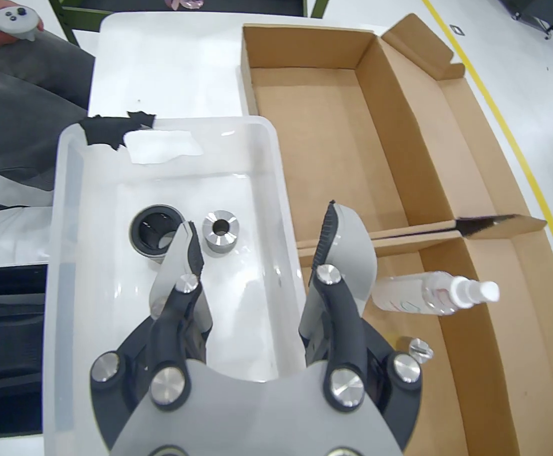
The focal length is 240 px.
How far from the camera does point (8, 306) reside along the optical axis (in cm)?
47.7

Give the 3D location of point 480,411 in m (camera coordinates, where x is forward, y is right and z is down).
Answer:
(0.262, 0.238, 0.214)

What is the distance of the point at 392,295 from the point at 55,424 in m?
0.31

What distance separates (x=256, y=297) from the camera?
283mm

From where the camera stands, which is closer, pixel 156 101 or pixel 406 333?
pixel 406 333

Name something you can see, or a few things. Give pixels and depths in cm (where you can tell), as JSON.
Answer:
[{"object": "small white spray bottle", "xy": [425, 292], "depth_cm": 22.0}, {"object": "black ring", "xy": [153, 228]}, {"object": "round metal bushing", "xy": [221, 232], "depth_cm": 26.1}]

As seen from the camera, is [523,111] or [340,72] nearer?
[340,72]

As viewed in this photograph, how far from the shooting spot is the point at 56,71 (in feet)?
1.36

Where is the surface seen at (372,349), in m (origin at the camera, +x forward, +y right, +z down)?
(0.077, 0.031, 0.039)

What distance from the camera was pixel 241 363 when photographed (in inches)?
10.33

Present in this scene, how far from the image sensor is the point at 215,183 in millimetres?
312

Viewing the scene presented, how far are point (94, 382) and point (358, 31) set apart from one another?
0.48m

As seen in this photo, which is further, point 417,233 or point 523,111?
point 523,111

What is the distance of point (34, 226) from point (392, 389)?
2.214 feet

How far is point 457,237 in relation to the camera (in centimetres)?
27.3

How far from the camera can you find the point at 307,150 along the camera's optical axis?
349 mm

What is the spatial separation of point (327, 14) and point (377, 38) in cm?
151.9

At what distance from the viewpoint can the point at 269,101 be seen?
363mm
